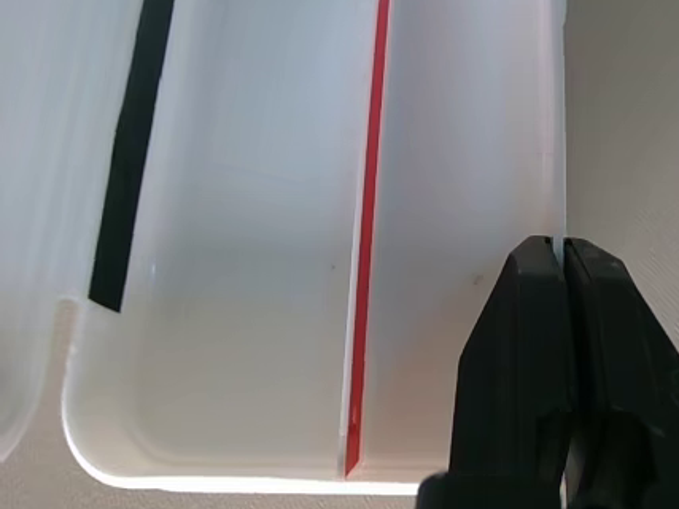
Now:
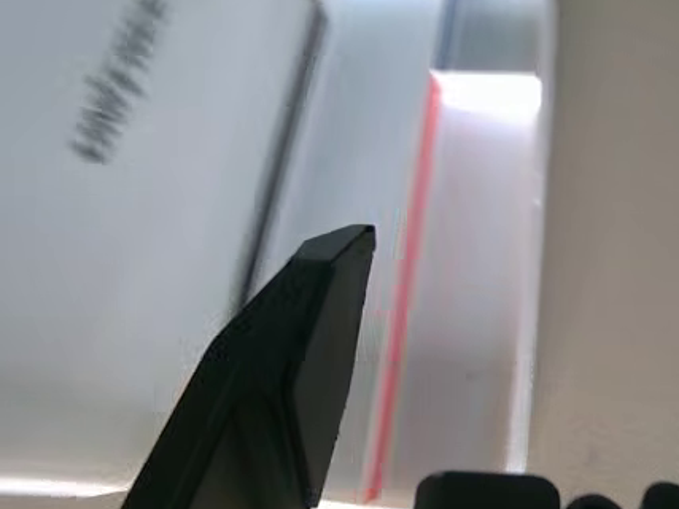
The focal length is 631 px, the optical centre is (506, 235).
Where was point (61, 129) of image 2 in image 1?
out of view
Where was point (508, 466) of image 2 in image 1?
hidden
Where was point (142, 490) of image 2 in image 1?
on the gripper
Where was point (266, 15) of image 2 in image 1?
out of view
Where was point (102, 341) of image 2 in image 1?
out of view
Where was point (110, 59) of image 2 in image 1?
out of view
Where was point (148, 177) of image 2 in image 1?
out of view
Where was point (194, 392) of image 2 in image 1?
on the gripper
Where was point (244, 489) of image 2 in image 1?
on the gripper
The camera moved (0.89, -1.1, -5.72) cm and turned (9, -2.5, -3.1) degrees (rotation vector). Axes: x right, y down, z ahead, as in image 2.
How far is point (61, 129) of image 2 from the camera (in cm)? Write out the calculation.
Match in image 1: out of view, so can't triangulate
Depth ≈ 14.8 cm
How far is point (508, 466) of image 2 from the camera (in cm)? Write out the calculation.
Match in image 1: hidden, so can't triangulate
Depth ≈ 17.2 cm
